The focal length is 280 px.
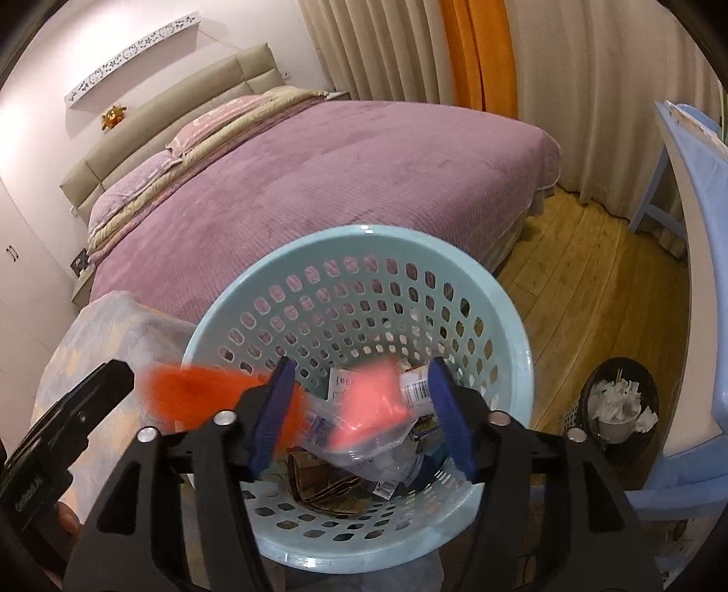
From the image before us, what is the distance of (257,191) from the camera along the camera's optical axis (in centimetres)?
77.5

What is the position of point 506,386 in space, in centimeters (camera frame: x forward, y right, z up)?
(14.6, 8.5, -5.4)

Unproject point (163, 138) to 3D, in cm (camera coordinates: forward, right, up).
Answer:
(133.5, -138.2, 108.8)

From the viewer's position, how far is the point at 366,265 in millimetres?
268

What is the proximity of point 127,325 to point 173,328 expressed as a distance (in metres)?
0.063

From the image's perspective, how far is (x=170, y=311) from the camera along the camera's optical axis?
1.760 feet

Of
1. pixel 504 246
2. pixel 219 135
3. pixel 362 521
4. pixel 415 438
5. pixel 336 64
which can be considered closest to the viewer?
pixel 362 521

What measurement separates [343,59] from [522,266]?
2.028 metres

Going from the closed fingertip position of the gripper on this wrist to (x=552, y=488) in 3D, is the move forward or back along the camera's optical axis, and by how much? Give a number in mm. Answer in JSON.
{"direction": "back", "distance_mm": 80}

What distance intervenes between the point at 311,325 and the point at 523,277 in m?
0.932

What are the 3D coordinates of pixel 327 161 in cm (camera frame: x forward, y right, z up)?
(76.8, -10.9, 40.2)

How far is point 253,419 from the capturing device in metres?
0.074

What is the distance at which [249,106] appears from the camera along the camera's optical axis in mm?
1300

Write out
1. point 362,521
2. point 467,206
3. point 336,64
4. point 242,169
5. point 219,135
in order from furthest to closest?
point 336,64
point 219,135
point 242,169
point 467,206
point 362,521

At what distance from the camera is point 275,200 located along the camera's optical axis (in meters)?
0.696

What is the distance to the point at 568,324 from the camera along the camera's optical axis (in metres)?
0.799

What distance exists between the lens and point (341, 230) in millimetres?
252

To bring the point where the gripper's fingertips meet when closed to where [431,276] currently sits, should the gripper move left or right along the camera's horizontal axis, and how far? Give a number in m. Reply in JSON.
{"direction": "right", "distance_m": 0.056}

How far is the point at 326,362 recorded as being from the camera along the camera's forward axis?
36.5 centimetres

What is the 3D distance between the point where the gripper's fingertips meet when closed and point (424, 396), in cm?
13.3

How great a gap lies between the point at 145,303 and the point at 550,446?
0.847 m

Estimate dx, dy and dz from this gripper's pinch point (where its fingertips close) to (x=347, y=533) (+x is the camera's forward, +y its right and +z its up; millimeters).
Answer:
(12, -12, -127)

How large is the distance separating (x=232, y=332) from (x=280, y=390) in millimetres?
180

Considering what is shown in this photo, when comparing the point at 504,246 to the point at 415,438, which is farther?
the point at 504,246

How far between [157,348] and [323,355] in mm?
208

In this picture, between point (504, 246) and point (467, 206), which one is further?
point (504, 246)

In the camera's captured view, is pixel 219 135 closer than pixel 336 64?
Yes
